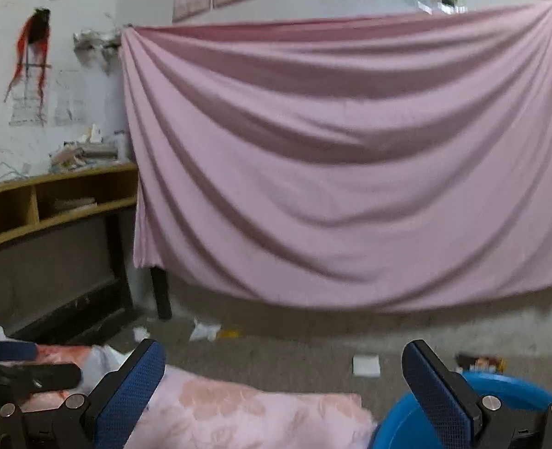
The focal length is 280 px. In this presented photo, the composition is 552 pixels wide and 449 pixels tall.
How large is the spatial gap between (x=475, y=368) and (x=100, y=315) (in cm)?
163.0

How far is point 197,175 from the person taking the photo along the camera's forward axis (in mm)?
920

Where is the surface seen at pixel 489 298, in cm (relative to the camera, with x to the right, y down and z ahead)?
(68.7, 21.3, 69.9)

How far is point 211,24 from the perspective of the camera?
0.832m

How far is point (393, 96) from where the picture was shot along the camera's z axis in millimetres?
741

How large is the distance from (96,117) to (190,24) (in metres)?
0.634

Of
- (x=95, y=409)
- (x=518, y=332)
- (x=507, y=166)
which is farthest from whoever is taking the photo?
(x=518, y=332)

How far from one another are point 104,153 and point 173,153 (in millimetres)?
311

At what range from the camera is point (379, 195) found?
79.7 cm

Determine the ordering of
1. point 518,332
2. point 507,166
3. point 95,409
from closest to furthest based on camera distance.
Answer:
1. point 95,409
2. point 507,166
3. point 518,332

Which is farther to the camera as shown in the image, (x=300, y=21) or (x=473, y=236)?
(x=300, y=21)

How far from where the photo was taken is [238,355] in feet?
3.159

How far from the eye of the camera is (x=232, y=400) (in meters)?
0.192

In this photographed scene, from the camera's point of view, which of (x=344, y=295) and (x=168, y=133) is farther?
(x=168, y=133)

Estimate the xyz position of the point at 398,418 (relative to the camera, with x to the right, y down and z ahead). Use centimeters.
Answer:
(11.2, 17.3, 19.5)

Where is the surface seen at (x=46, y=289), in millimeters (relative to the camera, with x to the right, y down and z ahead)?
(-978, 238, 889)

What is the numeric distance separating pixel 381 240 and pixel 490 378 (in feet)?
1.960

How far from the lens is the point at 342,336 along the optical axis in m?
0.984

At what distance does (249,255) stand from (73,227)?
2.773 ft

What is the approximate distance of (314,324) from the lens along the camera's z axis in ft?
3.319

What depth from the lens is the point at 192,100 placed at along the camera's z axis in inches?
35.98

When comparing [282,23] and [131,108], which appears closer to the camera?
[282,23]

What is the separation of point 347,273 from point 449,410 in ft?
2.581
